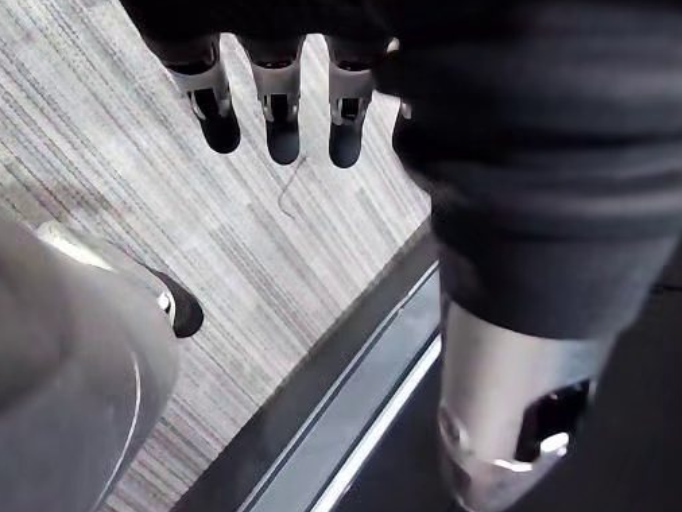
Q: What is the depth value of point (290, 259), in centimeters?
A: I'd estimate 66.9 cm.
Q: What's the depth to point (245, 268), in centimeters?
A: Approximately 62.6 cm.
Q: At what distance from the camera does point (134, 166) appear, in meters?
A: I'd say 0.537 m.
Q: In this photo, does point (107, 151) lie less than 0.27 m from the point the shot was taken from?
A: no
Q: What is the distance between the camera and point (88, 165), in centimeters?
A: Depth: 50.8 cm.
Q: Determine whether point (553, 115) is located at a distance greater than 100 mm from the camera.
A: no
